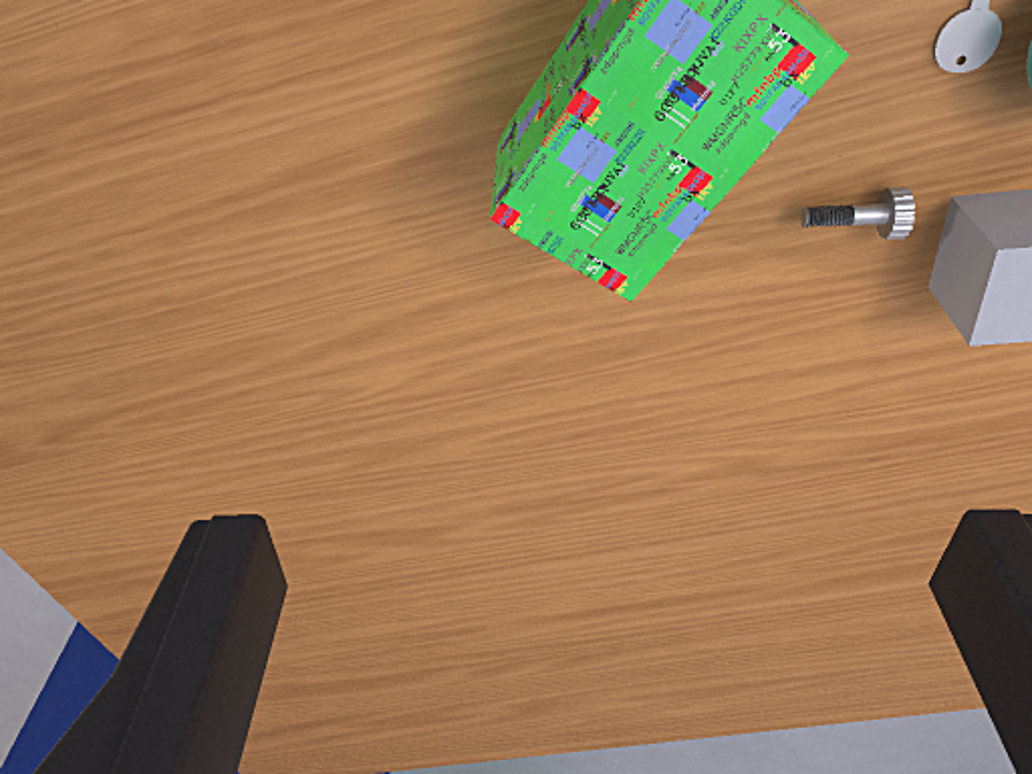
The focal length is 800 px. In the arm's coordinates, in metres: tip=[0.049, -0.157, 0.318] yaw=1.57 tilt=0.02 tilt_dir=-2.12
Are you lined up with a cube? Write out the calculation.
Cube: pixel (986, 267)
Going straight down, the gripper lands: above the picture
Error right in the picture ≈ 0.188 m
Error up in the picture ≈ -0.101 m
Picture right, in the arm's axes = (cos(yaw), sin(yaw)) = (cos(1.57), sin(1.57)) = (0.001, 1.000)
Picture up, in the arm's axes = (-sin(yaw), cos(yaw)) = (-1.000, 0.001)
Move = error right × picture right + error up × picture up = 0.188 × (0.001, 1.000) + (-0.101) × (-1.000, 0.001) = (0.101, 0.188) m
New position = tip + move = (0.049, -0.157) + (0.101, 0.188) = (0.150, 0.031) m
Distance to move = √(0.101² + 0.188²) = 0.213 m
Lined up (within 0.02 m)? 0.213 ≥ 0.02, so no
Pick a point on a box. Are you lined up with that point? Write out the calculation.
Box: pixel (652, 125)
Going straight down, the gripper lands: above the picture
Error right in the picture ≈ 0.030 m
Error up in the picture ≈ -0.023 m
Picture right, in the arm's axes = (cos(yaw), sin(yaw)) = (cos(1.57), sin(1.57)) = (0.001, 1.000)
Picture up, in the arm's axes = (-sin(yaw), cos(yaw)) = (-1.000, 0.001)
Move = error right × picture right + error up × picture up = 0.030 × (0.001, 1.000) + (-0.023) × (-1.000, 0.001) = (0.023, 0.030) m
New position = tip + move = (0.049, -0.157) + (0.023, 0.030) = (0.072, -0.127) m
Distance to move = √(0.023² + 0.030²) = 0.038 m
Lined up (within 0.02 m)? 0.038 ≥ 0.02, so no
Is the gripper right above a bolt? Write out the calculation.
Bolt: pixel (883, 212)
Going straight down, the gripper lands: above the picture
Error right in the picture ≈ 0.150 m
Error up in the picture ≈ -0.090 m
Picture right, in the arm's axes = (cos(yaw), sin(yaw)) = (cos(1.57), sin(1.57)) = (0.001, 1.000)
Picture up, in the arm's axes = (-sin(yaw), cos(yaw)) = (-1.000, 0.001)
Move = error right × picture right + error up × picture up = 0.150 × (0.001, 1.000) + (-0.090) × (-1.000, 0.001) = (0.090, 0.150) m
New position = tip + move = (0.049, -0.157) + (0.090, 0.150) = (0.139, -0.007) m
Distance to move = √(0.090² + 0.150²) = 0.175 m
Lined up (within 0.02 m)? 0.175 ≥ 0.02, so no
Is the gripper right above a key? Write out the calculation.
Key: pixel (968, 37)
Going straight down, the gripper lands: above the picture
Error right in the picture ≈ 0.169 m
Error up in the picture ≈ -0.016 m
Picture right, in the arm's axes = (cos(yaw), sin(yaw)) = (cos(1.57), sin(1.57)) = (0.001, 1.000)
Picture up, in the arm's axes = (-sin(yaw), cos(yaw)) = (-1.000, 0.001)
Move = error right × picture right + error up × picture up = 0.169 × (0.001, 1.000) + (-0.016) × (-1.000, 0.001) = (0.016, 0.169) m
New position = tip + move = (0.049, -0.157) + (0.016, 0.169) = (0.065, 0.012) m
Distance to move = √(0.016² + 0.169²) = 0.170 m
Lined up (within 0.02 m)? 0.170 ≥ 0.02, so no
